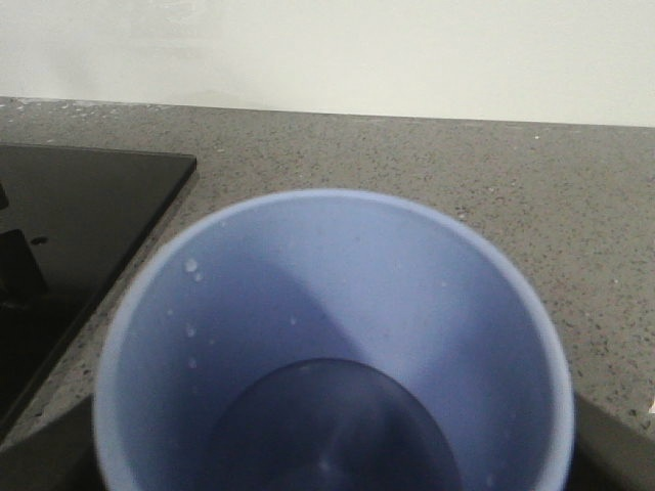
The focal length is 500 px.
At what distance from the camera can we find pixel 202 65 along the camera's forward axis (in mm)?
421

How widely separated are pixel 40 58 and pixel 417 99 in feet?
1.07

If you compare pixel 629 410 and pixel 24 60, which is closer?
pixel 629 410

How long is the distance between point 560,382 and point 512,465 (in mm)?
18

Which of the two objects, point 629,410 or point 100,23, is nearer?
point 629,410

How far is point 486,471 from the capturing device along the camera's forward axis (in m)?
0.10

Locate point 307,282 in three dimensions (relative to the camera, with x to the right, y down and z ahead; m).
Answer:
(-0.006, 0.012, 0.125)

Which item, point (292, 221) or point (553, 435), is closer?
point (553, 435)

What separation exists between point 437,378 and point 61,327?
0.18 m

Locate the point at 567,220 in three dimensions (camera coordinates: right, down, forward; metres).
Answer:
(0.144, -0.009, 0.307)

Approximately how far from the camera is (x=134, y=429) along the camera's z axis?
8.2cm

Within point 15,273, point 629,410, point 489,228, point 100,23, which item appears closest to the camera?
point 629,410

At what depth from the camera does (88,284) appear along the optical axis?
0.813ft

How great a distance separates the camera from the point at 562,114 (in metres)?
0.41

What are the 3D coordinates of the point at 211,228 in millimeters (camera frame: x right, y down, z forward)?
(-25, -1, 104)

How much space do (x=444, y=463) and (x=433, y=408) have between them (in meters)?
0.01

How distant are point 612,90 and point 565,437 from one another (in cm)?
39.8

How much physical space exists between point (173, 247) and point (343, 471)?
0.08 meters

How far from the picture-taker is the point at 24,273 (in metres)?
0.25

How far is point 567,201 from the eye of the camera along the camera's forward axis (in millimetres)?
325

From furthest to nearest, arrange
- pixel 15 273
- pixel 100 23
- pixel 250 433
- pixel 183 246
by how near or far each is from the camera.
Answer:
pixel 100 23
pixel 15 273
pixel 250 433
pixel 183 246

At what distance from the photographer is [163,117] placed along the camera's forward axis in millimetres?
424

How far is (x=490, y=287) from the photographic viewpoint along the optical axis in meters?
0.10
